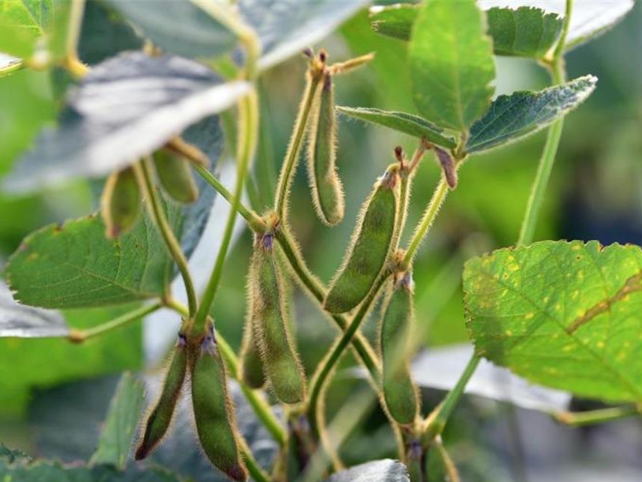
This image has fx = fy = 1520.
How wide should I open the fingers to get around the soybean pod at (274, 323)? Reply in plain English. The real width of the soybean pod at (274, 323) is roughly 1.1 cm.
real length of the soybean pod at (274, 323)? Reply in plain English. At full length, the soybean pod at (274, 323) measures close to 4.9 cm.
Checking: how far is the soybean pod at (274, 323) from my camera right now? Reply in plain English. Looking through the camera, the soybean pod at (274, 323) is about 44.0 cm away.
